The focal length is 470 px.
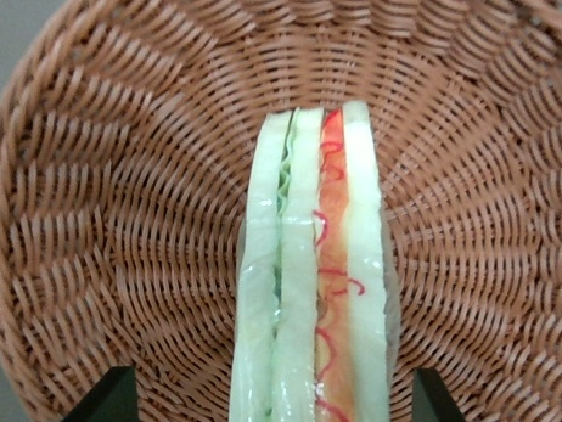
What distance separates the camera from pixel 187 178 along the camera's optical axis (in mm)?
239

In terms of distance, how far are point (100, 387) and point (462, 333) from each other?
17.6 cm

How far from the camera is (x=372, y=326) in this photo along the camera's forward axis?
0.147m

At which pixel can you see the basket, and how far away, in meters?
[528, 231], 0.224 meters

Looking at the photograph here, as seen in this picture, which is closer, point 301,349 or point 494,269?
point 301,349

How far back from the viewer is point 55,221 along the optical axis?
22.9 centimetres

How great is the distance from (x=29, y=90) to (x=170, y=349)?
141mm

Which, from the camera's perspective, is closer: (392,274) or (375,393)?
(375,393)

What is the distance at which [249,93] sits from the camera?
230mm

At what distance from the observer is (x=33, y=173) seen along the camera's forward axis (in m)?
0.214

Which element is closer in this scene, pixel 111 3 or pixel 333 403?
pixel 333 403

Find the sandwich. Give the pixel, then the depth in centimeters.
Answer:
[313,304], 15.0 centimeters

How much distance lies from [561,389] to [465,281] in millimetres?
64

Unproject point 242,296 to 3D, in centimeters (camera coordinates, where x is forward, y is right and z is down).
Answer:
(15.8, -1.3, 2.9)

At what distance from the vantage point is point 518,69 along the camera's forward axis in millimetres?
194

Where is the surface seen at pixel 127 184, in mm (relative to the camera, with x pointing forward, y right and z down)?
(245, -77, -13)

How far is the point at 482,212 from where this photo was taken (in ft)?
0.736

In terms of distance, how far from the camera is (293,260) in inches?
6.24
